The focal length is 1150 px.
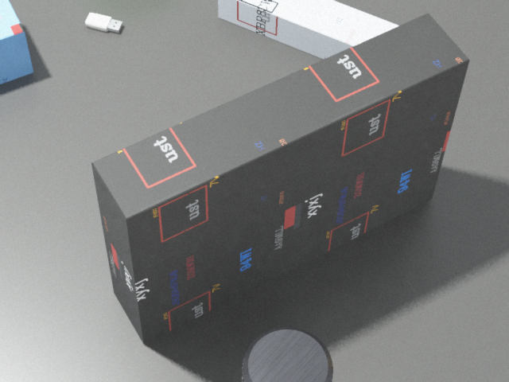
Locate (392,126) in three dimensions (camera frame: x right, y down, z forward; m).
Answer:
(0.109, -0.051, 0.908)

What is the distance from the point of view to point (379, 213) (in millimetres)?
1021

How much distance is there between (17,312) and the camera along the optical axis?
3.235 ft

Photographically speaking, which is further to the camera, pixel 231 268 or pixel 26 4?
pixel 26 4

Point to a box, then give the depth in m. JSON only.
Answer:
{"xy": [277, 175], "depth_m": 0.872}

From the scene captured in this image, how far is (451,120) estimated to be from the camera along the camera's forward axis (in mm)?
955

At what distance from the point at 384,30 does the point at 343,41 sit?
0.140 feet

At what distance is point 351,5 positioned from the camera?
3.901 feet

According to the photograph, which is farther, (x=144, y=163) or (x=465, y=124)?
(x=465, y=124)

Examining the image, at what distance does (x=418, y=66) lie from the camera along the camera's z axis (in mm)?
887

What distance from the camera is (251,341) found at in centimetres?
97.5

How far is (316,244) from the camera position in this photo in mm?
1001

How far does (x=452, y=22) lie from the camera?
1178 mm

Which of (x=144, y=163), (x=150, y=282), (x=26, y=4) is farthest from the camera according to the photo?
(x=26, y=4)

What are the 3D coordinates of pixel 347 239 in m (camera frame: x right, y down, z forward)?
(0.084, 0.043, 1.027)

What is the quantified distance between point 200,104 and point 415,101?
281 mm

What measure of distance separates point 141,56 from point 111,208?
34.4 centimetres

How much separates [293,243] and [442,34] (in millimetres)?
216
